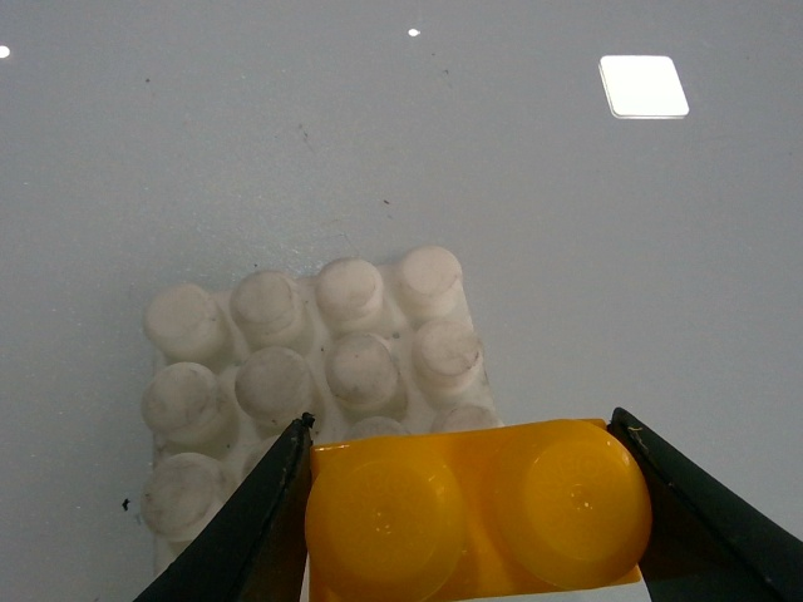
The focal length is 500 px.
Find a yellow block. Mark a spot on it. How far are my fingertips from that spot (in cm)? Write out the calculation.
Where the fingertips would meet: pixel (445, 414), depth: about 10.2 cm
Yellow block: pixel (528, 508), depth: about 7.6 cm
Ahead = object depth - fingertip depth = 7.6 - 10.2 = -2.6 cm
Right of the fingertips: about 1.1 cm
Down from the fingertips: about 0.9 cm
Total distance = sqrt(ahead^2 + right^2 + down^2) = sqrt((-2.6)^2 + 1.1^2 + 0.9^2) = 3.0 cm
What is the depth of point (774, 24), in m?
0.300
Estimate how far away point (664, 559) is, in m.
0.073
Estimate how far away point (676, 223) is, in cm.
23.0
